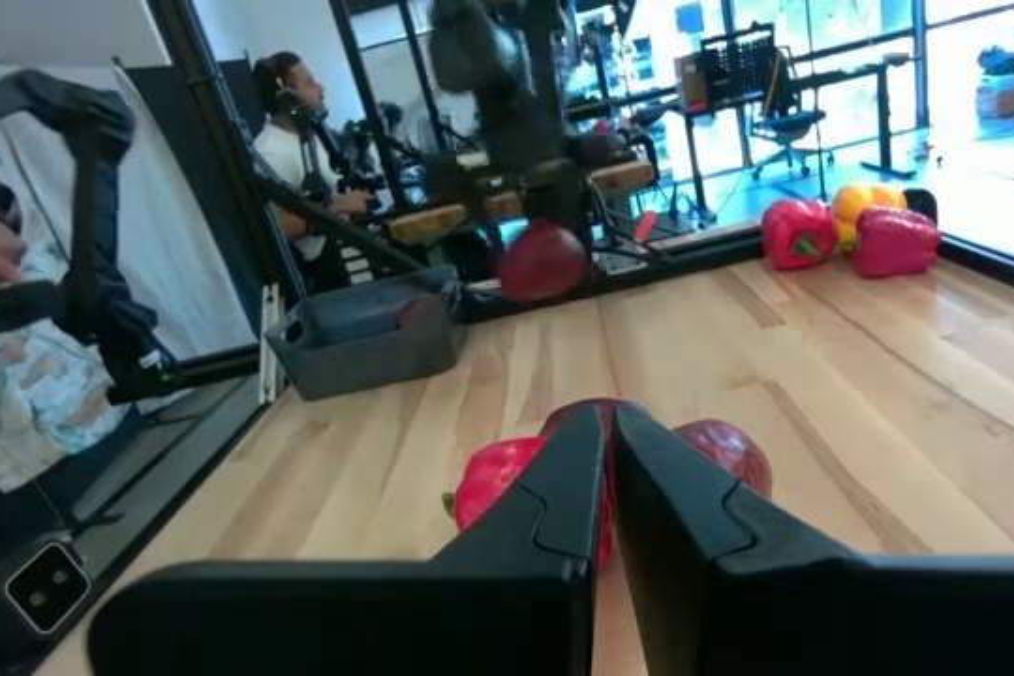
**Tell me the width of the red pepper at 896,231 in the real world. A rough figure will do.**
8 centimetres.

